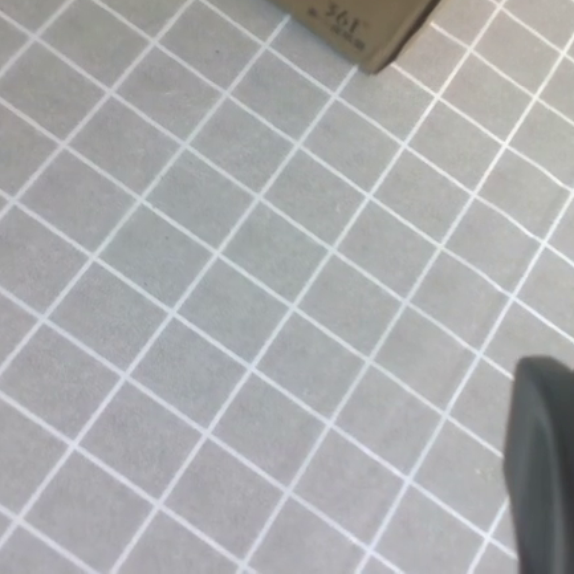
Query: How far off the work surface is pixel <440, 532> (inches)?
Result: 0 in
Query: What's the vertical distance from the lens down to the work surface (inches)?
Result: 15 in
